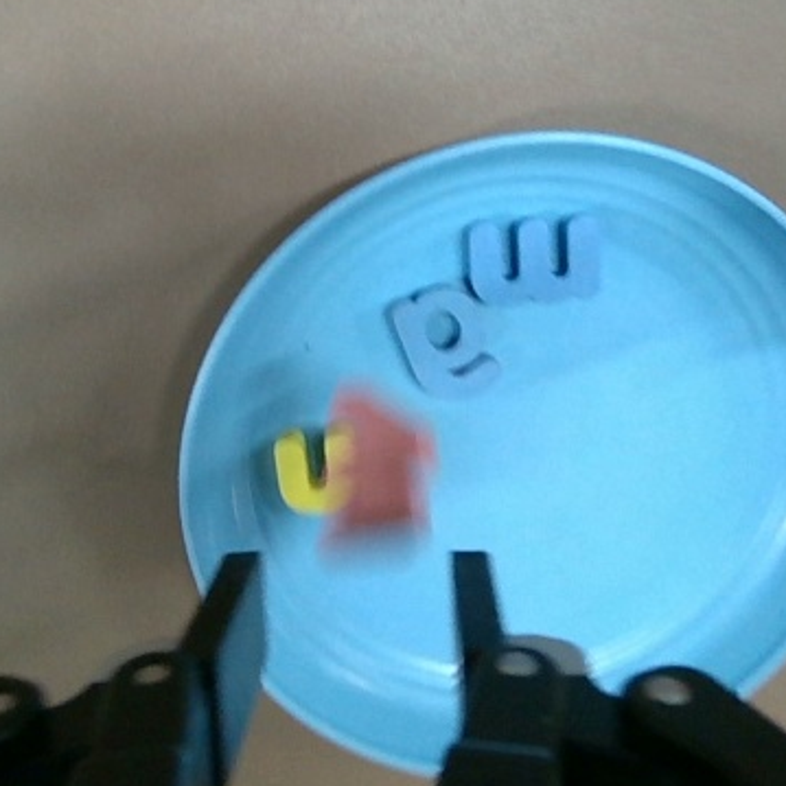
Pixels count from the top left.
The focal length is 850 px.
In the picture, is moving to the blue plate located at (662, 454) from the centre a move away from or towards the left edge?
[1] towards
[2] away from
[2] away from
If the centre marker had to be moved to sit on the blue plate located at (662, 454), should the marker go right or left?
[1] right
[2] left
[1] right
